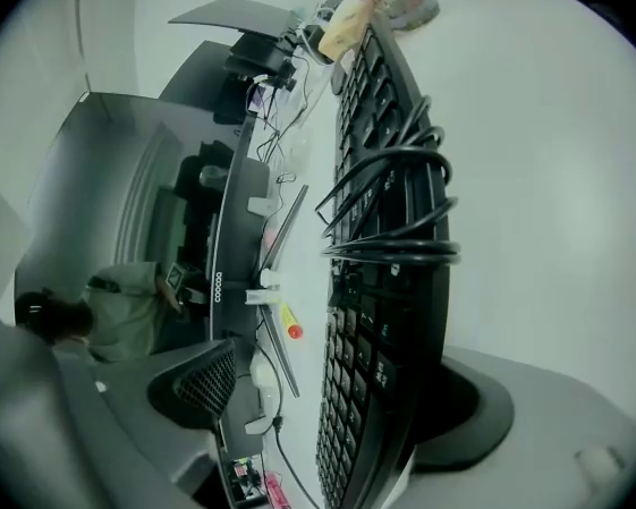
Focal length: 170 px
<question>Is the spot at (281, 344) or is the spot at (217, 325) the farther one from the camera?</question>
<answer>It's the spot at (281, 344).</answer>
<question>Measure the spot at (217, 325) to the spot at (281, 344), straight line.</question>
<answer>Close to 12.1 centimetres.</answer>
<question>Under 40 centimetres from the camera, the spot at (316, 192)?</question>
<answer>yes</answer>
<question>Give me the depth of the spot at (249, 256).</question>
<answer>Somewhere near 35.9 centimetres.</answer>
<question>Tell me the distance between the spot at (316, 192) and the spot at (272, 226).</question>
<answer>Roughly 14.9 centimetres.</answer>
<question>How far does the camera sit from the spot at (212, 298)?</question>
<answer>The spot at (212, 298) sits about 22.6 centimetres away.</answer>
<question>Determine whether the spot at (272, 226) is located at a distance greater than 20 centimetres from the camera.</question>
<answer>yes</answer>
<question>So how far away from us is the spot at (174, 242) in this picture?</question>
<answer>I'd say 20.2 centimetres.</answer>
